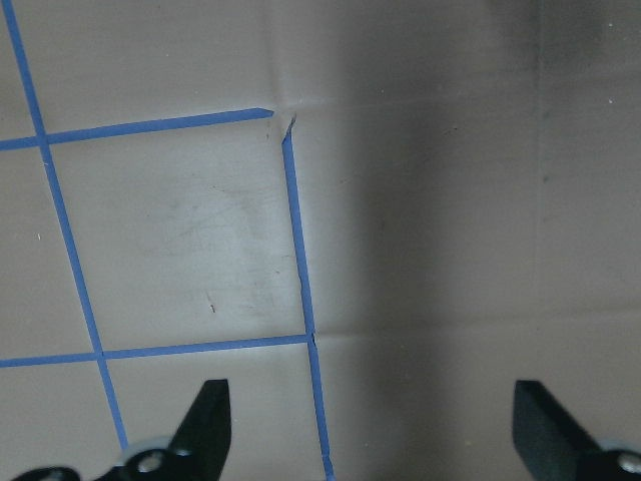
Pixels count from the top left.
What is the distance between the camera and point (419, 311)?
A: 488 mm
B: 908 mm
A
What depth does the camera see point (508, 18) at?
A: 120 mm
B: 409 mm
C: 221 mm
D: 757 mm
B
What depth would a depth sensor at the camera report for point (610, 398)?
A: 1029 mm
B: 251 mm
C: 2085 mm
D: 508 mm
D
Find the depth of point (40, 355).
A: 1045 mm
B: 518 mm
B
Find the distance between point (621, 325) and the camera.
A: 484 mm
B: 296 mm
A
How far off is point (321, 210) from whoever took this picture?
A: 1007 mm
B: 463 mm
B
